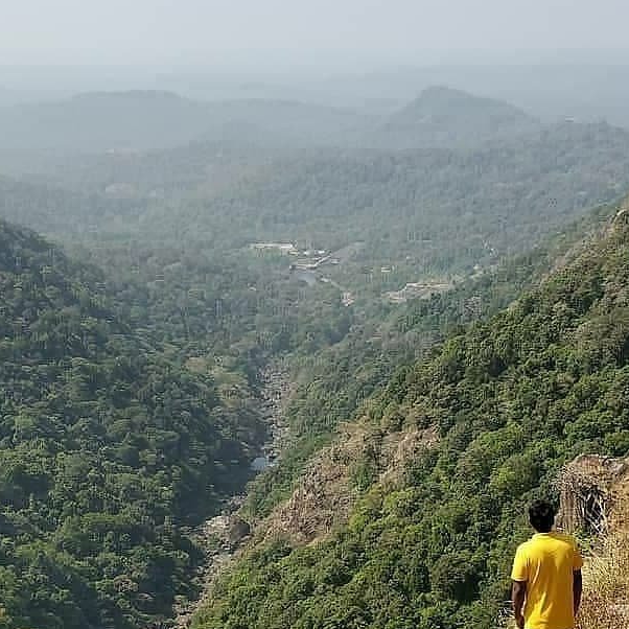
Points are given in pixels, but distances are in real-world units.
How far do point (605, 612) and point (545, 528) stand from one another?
6.74 ft

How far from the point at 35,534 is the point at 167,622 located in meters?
11.8

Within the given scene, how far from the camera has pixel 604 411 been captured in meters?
32.6

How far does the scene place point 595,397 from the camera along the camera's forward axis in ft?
113

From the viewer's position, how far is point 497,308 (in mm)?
71750

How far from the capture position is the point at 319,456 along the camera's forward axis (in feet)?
183

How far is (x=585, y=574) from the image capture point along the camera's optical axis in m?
9.74

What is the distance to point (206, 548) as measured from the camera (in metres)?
63.6

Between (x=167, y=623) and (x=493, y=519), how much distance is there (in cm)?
2956

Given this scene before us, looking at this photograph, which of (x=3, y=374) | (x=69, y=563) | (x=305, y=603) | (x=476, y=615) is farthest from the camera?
(x=3, y=374)

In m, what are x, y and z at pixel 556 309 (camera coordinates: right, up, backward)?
(12.65, 0.23, -42.43)

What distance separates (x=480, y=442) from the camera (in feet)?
124

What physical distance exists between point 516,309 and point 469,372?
19.3 feet

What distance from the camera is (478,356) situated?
4374 centimetres

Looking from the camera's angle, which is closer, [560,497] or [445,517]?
[560,497]

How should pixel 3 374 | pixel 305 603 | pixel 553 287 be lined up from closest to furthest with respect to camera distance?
pixel 305 603
pixel 553 287
pixel 3 374

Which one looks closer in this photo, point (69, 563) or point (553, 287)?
point (553, 287)

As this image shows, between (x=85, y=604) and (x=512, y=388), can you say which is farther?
(x=85, y=604)

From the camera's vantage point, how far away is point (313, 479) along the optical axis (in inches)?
1973

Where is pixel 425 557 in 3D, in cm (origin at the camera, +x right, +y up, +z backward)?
(451, -984, -3237)

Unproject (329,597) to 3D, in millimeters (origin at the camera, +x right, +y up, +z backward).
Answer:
(658, -12308, -34772)

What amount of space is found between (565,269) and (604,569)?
4395 centimetres

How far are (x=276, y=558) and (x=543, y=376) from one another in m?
17.8
